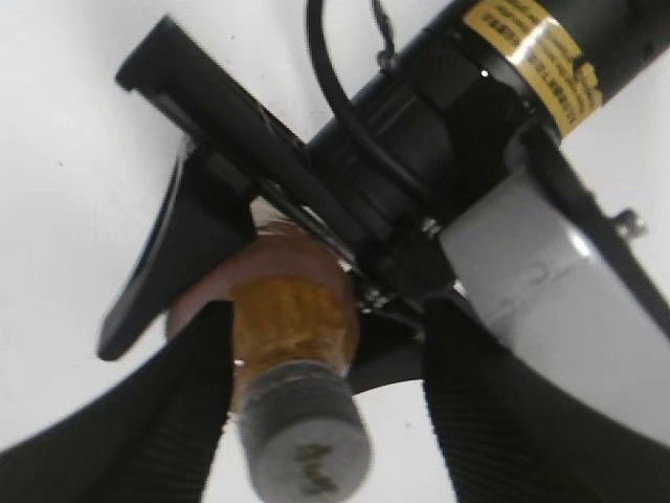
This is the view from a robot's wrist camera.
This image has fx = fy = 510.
distance from pixel (162,78) to the cap located at (303,441) is roughly 0.086 m
The distance from the camera to pixel (274,441) is 0.106 m.
The distance from the camera to pixel (445,118) comes out to 0.123 m.
The range from the camera to the cap located at (303,441) is 0.107 m.
The camera is separated from pixel (67,368) by 0.324 m.
